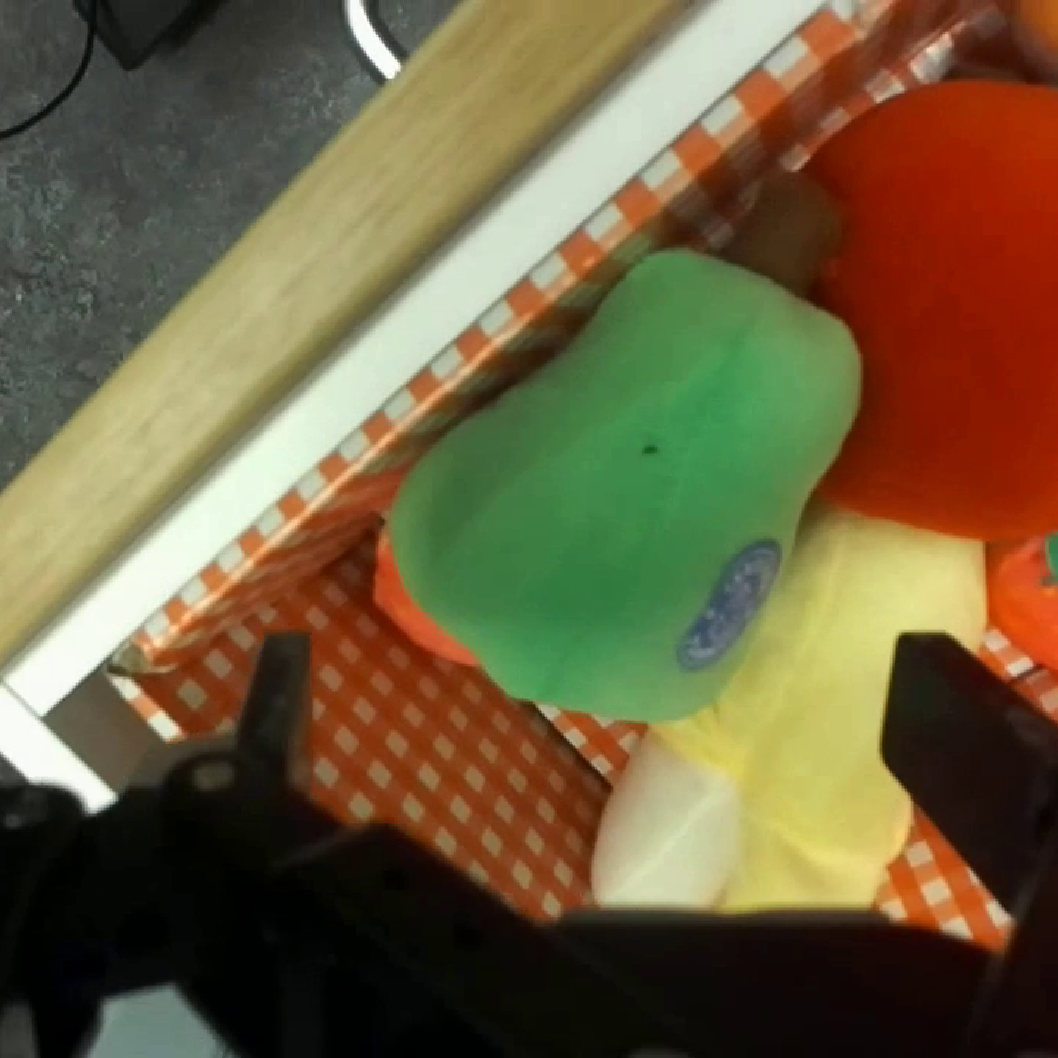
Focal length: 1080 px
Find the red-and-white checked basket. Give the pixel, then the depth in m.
448,748, 0.259 metres
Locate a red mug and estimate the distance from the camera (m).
I can't tell, because I don't see any red mug.
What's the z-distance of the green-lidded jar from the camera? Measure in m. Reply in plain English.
No green-lidded jar in view, so I can't say.
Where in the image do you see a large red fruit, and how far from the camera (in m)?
1030,307, 0.169 metres
